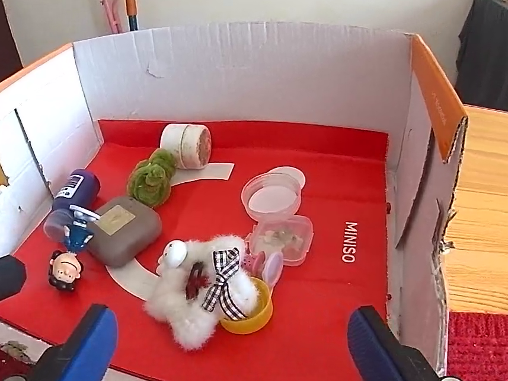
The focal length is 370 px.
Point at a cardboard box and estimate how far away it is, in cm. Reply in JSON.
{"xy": [224, 72], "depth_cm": 26.5}
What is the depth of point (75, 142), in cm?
30.3
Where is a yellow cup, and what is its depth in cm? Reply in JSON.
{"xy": [237, 326], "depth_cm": 17.4}
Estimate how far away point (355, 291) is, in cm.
19.0
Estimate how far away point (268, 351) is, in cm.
17.0
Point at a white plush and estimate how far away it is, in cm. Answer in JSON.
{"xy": [191, 323], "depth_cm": 16.9}
